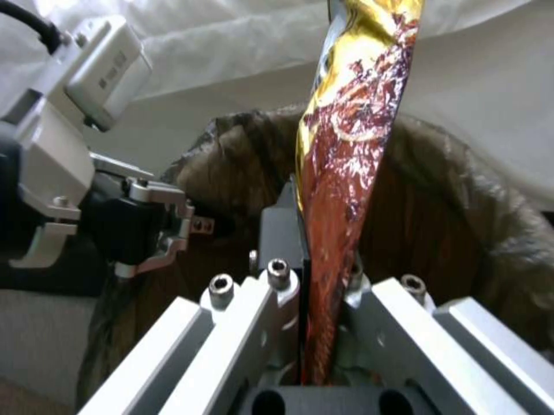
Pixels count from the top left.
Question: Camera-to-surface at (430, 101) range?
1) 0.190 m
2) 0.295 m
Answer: 2

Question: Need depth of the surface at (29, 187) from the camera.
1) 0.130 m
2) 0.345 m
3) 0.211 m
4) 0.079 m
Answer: 1

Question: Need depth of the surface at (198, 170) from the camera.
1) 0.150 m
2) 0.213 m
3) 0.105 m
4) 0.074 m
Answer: 2

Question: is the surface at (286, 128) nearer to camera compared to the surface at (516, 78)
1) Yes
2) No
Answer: 1

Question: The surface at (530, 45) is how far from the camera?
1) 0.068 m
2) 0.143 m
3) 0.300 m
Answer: 3

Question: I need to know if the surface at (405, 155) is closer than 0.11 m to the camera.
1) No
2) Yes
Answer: 1

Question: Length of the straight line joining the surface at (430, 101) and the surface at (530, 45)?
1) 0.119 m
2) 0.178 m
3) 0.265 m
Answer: 1

